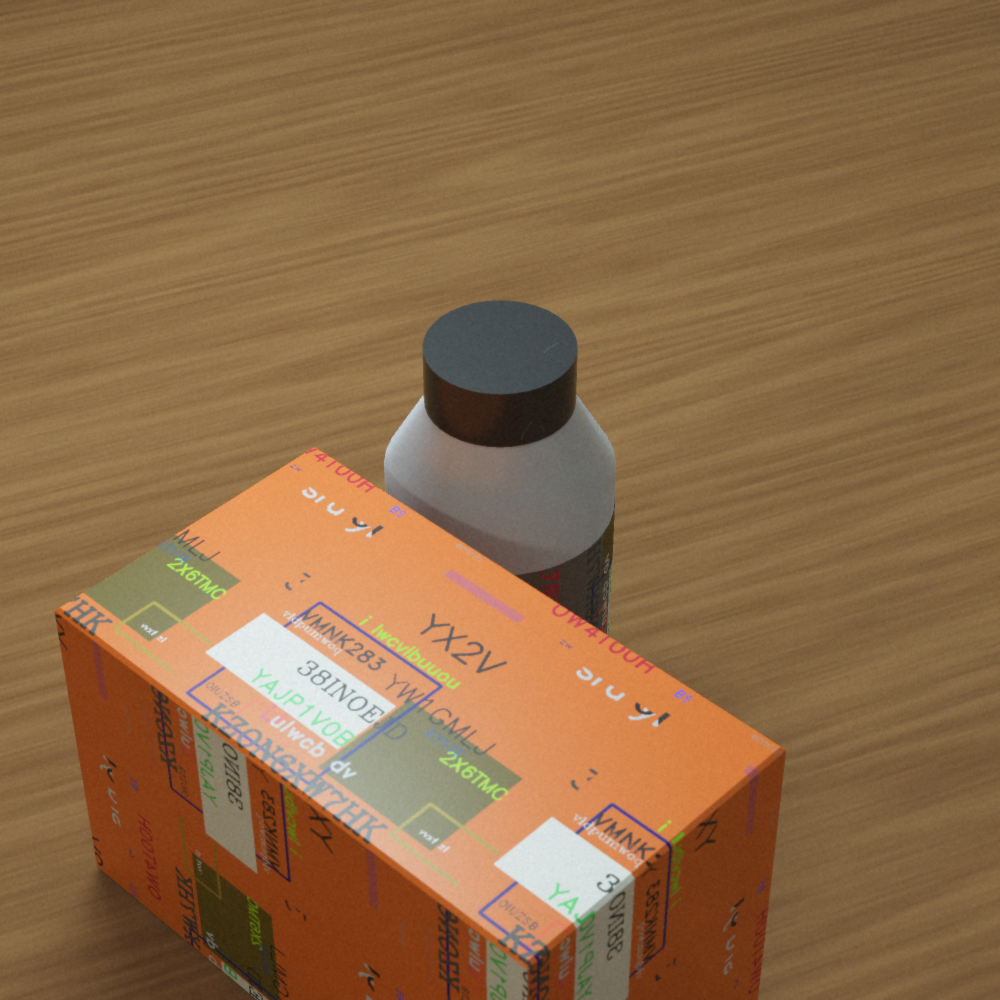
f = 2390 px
**Question:** Check if point column 101, row 89 is closer to camera than the box at column 408, row 767.
A. Yes B. No
**Answer:** B

**Question:** distance camera point column 40, row 442
A. 59.0 cm B. 22.5 cm C. 36.4 cm
**Answer:** A

**Question:** How far from the camera would you say point column 690, row 775 is?
A. 40.7 cm B. 78.9 cm
**Answer:** A

**Question:** What's the distance from my viewpoint to point column 371, row 956?
A. 69.3 cm B. 41.5 cm C. 14.9 cm D. 24.9 cm
**Answer:** B

**Question:** Which lies at the greater depth: point column 225, row 631 or point column 216, row 494?
A. point column 216, row 494 B. point column 225, row 631
**Answer:** A

**Question:** depth of point column 433, row 693
A. 42.2 cm B. 180.9 cm C. 87.4 cm D. 20.4 cm
**Answer:** A

**Question:** Based on this photo, what's the distance between the box at column 408, row 767 and point column 433, row 693?
A. 1.8 cm B. 3.4 cm
**Answer:** A

